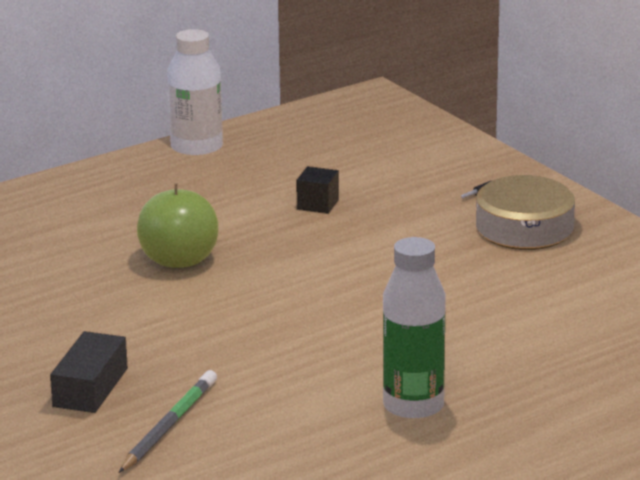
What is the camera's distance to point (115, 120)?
7.904 ft

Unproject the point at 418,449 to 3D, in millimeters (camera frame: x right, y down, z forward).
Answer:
(72, 154, 1684)

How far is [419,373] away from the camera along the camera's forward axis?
1.706 m

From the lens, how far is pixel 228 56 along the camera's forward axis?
8.074 feet

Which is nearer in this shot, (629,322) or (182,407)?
(182,407)

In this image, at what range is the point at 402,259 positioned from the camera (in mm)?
1675

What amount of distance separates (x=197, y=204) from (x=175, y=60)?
24.7 cm

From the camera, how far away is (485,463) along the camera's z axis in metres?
1.665

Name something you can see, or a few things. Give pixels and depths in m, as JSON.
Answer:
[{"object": "block", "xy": [89, 372], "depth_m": 1.733}, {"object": "bottle", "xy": [414, 332], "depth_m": 1.690}]

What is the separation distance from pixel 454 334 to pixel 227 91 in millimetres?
714

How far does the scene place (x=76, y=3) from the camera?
7.638 ft

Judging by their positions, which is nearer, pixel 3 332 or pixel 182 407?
pixel 182 407

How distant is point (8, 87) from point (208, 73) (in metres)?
0.291

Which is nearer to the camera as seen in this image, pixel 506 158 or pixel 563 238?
pixel 563 238

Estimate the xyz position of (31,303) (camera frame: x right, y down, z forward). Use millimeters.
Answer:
(-238, 52, 1893)

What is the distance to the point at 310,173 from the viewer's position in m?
2.040

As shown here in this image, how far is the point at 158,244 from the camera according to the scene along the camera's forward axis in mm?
1913

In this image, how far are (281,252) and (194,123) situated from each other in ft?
0.725
